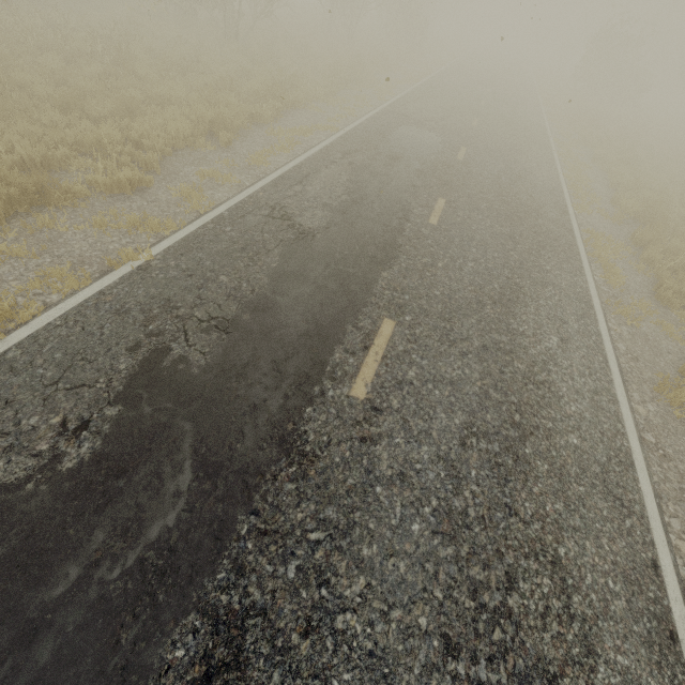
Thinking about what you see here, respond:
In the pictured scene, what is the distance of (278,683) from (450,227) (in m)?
7.55

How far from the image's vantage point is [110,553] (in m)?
2.58

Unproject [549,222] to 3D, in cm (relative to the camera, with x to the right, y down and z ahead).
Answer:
(548, -318, 905)

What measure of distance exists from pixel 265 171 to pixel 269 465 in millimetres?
7006

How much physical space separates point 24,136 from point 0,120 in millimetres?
1112

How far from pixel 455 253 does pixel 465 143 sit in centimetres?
777

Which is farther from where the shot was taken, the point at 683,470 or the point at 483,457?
the point at 683,470

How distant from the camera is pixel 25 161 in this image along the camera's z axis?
20.2 ft

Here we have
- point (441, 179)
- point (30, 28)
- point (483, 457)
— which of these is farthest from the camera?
point (30, 28)

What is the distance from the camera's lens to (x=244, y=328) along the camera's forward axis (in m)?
4.35

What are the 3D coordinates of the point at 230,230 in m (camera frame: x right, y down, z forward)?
(-1.90, -1.90, 5.82)

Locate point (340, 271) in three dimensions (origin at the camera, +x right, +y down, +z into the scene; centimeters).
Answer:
(-3, -116, 556)

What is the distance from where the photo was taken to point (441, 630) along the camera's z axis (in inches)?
106

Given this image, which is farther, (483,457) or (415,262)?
(415,262)

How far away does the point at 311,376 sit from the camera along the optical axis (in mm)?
4047

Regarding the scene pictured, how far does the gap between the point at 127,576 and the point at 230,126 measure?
979 cm

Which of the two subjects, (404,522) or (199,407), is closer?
(404,522)

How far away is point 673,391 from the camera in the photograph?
5598 mm

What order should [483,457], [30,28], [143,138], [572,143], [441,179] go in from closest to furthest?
[483,457] → [143,138] → [441,179] → [30,28] → [572,143]

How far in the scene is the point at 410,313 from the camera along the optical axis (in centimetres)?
520

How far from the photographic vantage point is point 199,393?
11.9ft

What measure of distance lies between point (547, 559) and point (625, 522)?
4.07 feet

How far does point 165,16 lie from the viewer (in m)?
15.9
